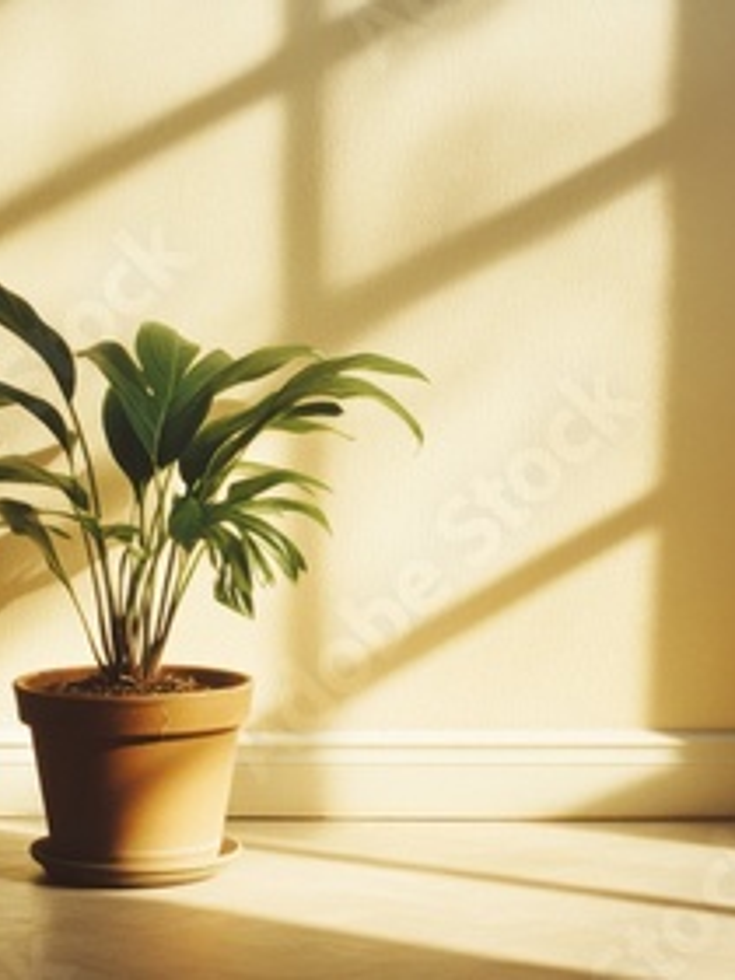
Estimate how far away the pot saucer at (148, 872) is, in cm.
301.0
